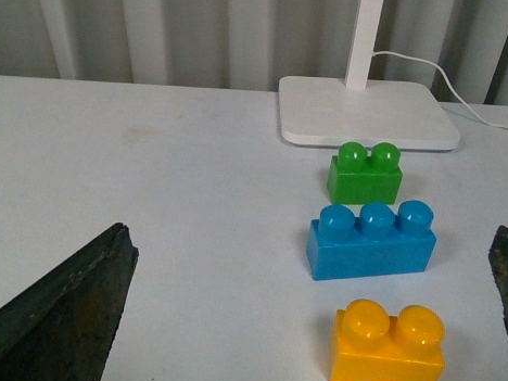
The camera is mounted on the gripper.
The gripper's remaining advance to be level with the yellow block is 3 inches.
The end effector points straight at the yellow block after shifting 2 inches right and 6 inches down.
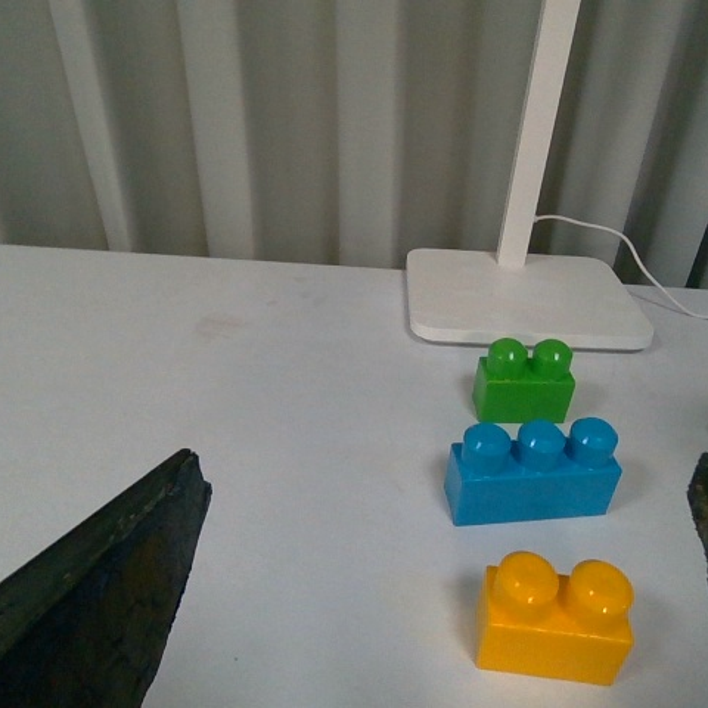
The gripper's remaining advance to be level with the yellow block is 3 inches.
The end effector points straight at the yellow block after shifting 3 inches right and 6 inches down.
